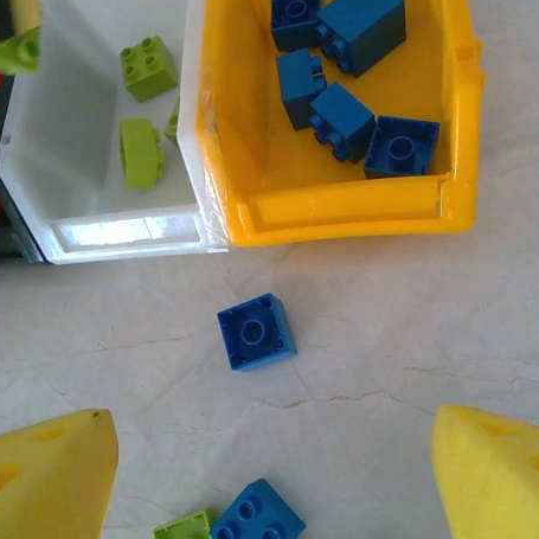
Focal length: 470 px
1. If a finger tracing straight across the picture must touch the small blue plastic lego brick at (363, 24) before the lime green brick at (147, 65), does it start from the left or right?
right
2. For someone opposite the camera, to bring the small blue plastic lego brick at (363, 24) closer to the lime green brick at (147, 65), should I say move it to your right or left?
right
